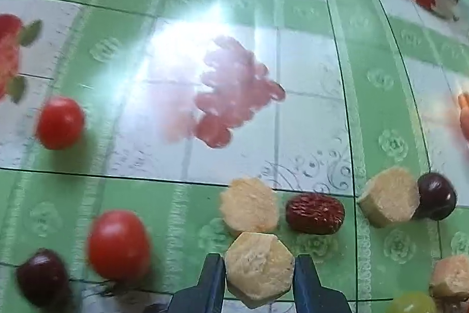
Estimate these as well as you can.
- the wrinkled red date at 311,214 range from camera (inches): 6.0
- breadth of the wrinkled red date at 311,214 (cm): 2.0
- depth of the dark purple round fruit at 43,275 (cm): 12.0
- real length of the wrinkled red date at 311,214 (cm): 3.0
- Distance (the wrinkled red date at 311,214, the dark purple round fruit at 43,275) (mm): 132
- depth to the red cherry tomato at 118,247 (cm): 12.7
